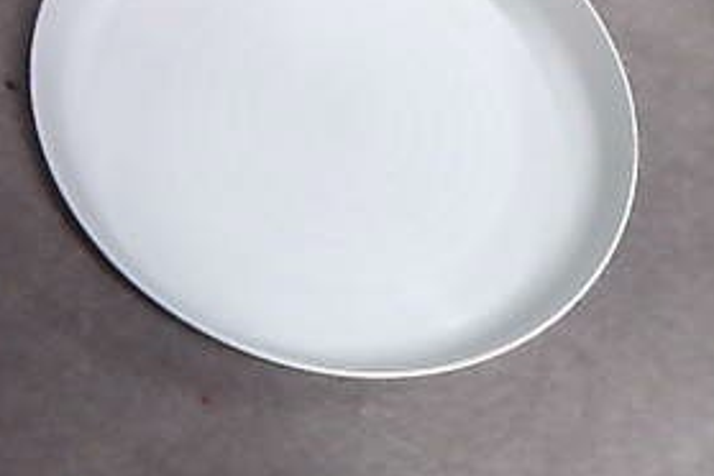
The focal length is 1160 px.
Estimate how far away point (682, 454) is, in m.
0.369
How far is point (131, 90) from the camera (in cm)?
34.8
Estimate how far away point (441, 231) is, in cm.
36.7
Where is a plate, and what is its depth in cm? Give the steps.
Position in the image: (333, 103)
Edges: (31, 112), (633, 112)
Apparent size = 633 - 31 = 602 px
Real size: about 18.8 cm
Distance from the camera = focal length * real size / apparent size = 1160 * 18.8 / 602 = 36.2 cm
